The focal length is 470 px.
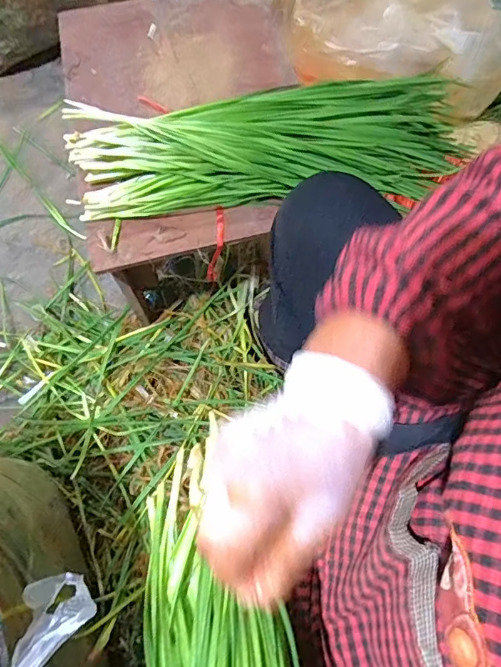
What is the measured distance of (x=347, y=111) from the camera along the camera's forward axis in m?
0.622

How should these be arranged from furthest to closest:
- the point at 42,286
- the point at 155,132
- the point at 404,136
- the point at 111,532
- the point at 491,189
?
the point at 42,286 → the point at 111,532 → the point at 404,136 → the point at 155,132 → the point at 491,189

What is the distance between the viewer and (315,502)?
0.796 ft

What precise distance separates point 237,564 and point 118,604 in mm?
467

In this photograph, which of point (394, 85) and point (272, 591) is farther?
point (394, 85)

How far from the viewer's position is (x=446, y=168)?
66.9 centimetres

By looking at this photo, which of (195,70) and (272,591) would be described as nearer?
(272,591)

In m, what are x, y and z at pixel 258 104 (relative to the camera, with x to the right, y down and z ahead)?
(0.011, -0.295, 0.607)

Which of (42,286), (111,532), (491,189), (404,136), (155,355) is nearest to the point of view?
(491,189)

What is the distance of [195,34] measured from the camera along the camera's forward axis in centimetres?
69.0

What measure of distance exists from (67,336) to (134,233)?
12.80 inches

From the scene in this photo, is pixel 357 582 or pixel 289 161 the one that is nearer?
pixel 357 582

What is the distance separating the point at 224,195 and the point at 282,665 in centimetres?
48.0

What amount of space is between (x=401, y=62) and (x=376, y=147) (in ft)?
0.925

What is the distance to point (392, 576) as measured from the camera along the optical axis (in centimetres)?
32.5

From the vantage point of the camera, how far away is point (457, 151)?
0.687 meters

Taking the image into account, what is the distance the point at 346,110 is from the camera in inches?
24.55

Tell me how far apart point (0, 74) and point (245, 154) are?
2.675 feet

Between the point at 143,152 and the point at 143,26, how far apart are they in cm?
27.1

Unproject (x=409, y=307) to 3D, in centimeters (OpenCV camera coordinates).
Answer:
(8.5, -1.4, 25.2)

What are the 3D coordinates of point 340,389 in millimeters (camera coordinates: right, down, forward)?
(49, 30, 253)

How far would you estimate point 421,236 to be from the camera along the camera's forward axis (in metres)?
0.286

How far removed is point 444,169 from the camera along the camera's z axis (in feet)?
2.191
